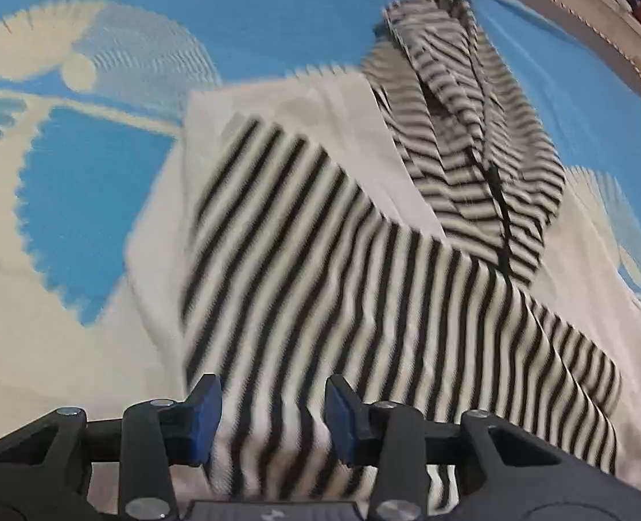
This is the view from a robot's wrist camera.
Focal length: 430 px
Which is the closer of the two, the spot at 554,261 or the spot at 104,230?
Answer: The spot at 104,230
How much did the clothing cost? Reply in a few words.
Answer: Can't tell from the photo.
Please verify whether the lens is less than 0.4m from the spot at 51,402. Answer yes or no.
Answer: Yes
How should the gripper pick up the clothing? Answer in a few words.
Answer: Pinch a fold gently, lift slowly.
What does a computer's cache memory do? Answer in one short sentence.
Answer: It keeps frequently used data close at hand so the processor can get it faster.
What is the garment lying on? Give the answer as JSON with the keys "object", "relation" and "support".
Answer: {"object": "garment", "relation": "on", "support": "patterned fabric sheet"}
How far is the spot at 554,309 from me, looking through this camera?
Answer: 0.322m
